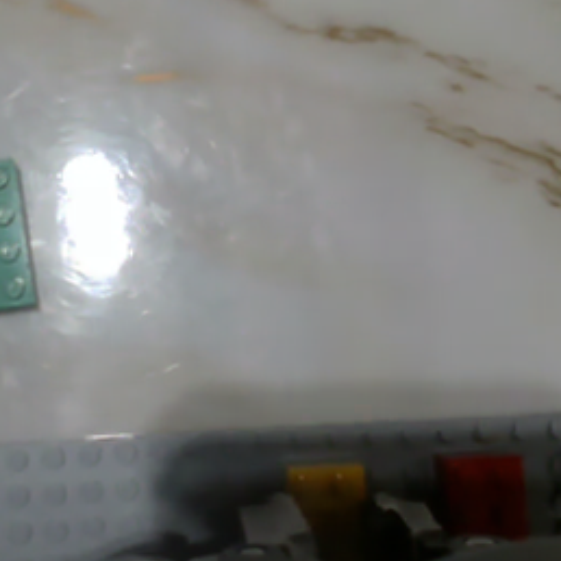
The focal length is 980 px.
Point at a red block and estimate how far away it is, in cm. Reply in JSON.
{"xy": [481, 507], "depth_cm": 21.0}
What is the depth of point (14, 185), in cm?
21.3
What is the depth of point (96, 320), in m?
0.220
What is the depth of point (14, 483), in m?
0.216
